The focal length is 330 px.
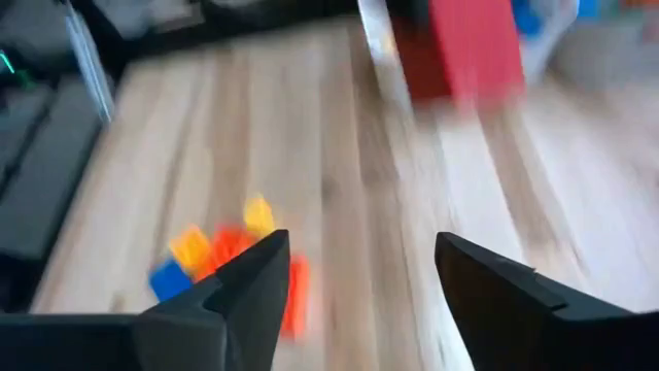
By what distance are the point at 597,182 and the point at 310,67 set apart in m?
0.35

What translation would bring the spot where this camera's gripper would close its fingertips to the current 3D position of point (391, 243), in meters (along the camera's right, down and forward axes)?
(0.043, 0.033, 0.199)

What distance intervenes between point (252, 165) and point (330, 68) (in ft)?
0.56

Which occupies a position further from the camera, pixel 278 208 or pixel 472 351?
pixel 278 208

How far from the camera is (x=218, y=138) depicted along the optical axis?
0.42 metres

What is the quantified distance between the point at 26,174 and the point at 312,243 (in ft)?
1.45

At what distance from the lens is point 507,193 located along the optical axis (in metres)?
0.31

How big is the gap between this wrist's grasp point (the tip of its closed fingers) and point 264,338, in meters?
0.04

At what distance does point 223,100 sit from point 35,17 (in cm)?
50.5

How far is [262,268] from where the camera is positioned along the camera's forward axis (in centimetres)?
7.7

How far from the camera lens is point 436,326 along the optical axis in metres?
0.27

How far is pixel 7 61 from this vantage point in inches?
21.99

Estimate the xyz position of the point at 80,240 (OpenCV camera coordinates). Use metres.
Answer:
(-0.297, 0.062, 0.387)

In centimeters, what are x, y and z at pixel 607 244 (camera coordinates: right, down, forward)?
(22.3, 4.6, 26.9)

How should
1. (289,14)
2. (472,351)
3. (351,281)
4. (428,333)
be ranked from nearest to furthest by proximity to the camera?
(472,351), (428,333), (351,281), (289,14)

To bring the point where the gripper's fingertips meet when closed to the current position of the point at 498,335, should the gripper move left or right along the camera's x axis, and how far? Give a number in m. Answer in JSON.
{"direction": "right", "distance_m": 0.026}

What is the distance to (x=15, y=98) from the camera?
0.57 m

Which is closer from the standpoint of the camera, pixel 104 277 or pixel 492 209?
pixel 492 209

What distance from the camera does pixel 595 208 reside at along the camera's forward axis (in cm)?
28.5

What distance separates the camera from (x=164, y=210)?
1.257ft

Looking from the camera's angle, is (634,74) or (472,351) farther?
(634,74)

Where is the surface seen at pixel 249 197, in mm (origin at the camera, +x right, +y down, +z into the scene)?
(-93, 10, 368)

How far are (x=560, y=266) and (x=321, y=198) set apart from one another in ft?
0.72

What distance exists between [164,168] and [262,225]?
0.599 ft

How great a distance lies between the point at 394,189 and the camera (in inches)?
13.24

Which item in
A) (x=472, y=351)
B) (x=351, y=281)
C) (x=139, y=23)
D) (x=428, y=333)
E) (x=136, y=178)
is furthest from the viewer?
(x=139, y=23)

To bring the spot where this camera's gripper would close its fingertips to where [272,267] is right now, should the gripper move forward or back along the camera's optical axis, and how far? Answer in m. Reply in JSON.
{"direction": "back", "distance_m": 0.027}
